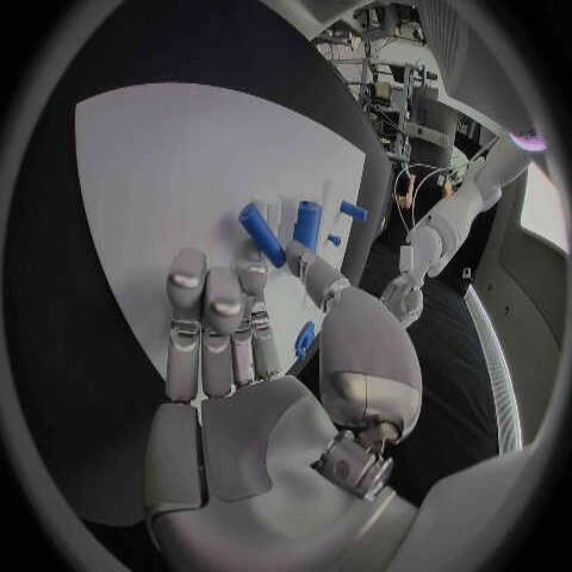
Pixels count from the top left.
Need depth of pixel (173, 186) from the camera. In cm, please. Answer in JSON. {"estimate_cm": 7.2}
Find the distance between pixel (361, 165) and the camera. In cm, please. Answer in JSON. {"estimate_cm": 25.6}
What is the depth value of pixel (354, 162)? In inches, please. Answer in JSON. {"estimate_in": 8.9}
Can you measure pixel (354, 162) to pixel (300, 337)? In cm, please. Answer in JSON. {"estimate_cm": 28.6}
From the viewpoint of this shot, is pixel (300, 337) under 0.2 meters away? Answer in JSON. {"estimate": false}
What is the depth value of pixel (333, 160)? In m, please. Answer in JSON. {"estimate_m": 0.176}
